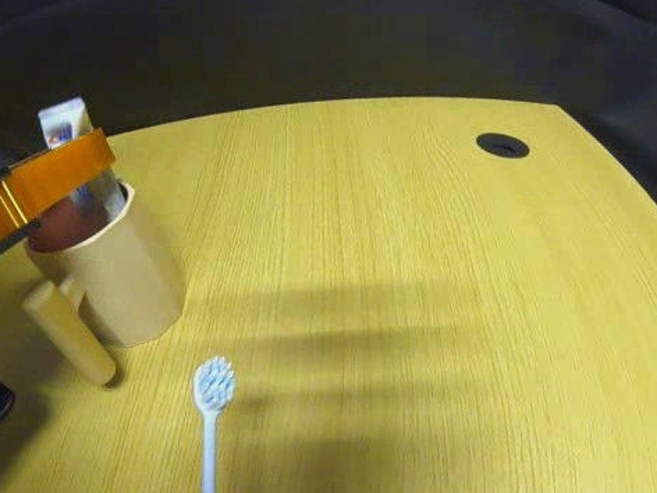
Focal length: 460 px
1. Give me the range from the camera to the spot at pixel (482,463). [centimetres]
I'd say 19.8 centimetres.
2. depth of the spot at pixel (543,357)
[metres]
It's about 0.246 metres away.
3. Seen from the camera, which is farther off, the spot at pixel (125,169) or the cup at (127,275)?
I think the spot at pixel (125,169).
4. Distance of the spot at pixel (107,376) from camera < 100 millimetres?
No.
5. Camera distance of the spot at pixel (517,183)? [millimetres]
Roughly 386 millimetres from the viewpoint.
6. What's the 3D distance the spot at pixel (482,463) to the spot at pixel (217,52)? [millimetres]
I get 505 millimetres.
